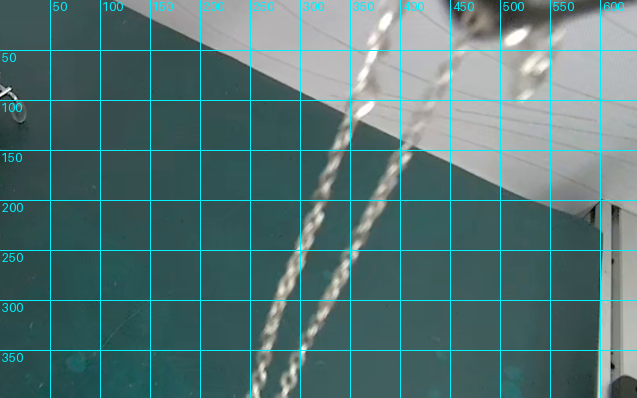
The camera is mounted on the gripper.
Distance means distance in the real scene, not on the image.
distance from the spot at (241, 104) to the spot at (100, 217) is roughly 21 cm
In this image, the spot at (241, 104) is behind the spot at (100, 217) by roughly 15 cm.
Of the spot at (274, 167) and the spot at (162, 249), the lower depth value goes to the spot at (162, 249).
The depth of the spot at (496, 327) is 47 cm.
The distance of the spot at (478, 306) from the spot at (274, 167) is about 21 cm.
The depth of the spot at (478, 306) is 47 cm.
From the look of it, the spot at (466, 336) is 45 cm from the camera.
